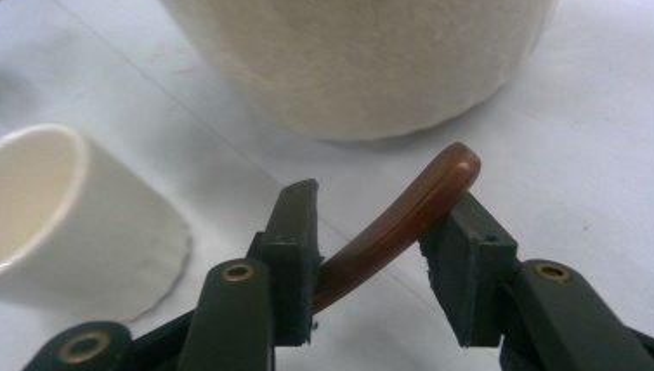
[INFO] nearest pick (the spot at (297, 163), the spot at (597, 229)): The spot at (597, 229)
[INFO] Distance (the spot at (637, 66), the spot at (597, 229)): 86 millimeters
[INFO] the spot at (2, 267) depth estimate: 113 millimeters
